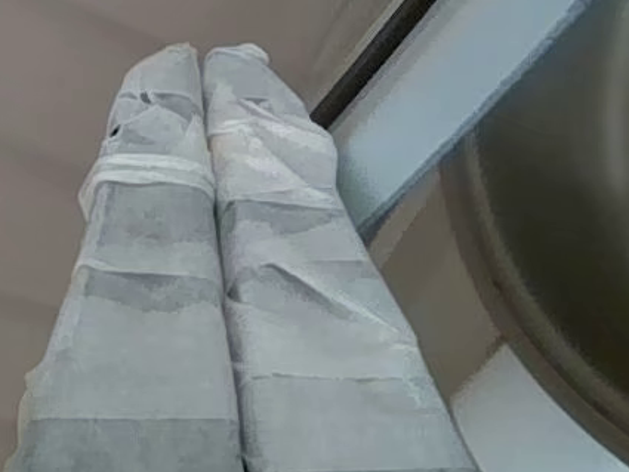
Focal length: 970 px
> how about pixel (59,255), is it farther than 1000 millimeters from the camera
No.
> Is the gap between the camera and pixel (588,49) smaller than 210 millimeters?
No.
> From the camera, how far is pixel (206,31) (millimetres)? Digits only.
442
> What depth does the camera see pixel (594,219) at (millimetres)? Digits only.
370
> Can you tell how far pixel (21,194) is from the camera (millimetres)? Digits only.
451
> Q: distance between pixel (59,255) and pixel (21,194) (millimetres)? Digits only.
40
